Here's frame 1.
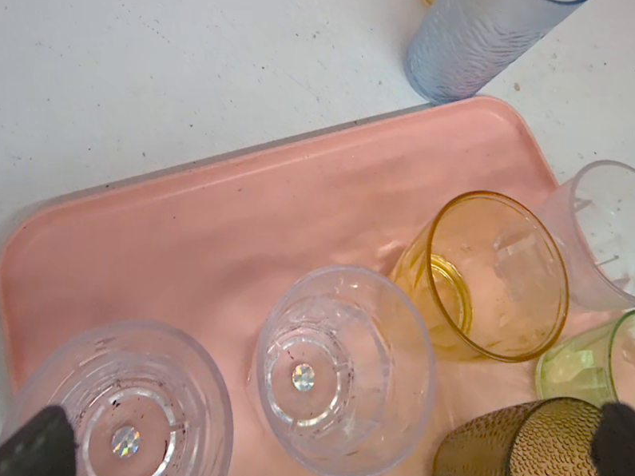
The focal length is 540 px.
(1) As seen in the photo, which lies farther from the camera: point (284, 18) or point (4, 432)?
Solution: Point (284, 18).
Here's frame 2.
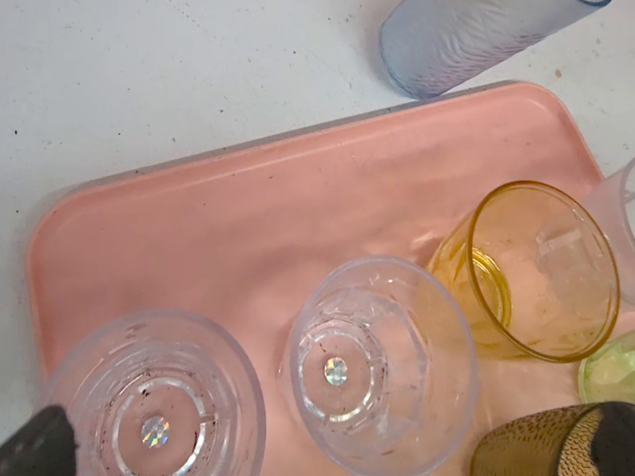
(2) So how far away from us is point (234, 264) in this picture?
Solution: Approx. 32.2 cm.
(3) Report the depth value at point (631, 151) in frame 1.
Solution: Approx. 46.6 cm.
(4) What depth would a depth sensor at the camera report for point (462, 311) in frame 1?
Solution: Approx. 37.1 cm.
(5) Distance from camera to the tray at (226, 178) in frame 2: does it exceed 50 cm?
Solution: No.
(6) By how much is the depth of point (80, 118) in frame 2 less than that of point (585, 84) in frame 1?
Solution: 14.8 cm.
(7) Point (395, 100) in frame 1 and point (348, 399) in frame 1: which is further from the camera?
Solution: Point (395, 100) in frame 1.
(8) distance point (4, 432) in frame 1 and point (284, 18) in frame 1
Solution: Approx. 30.2 cm.
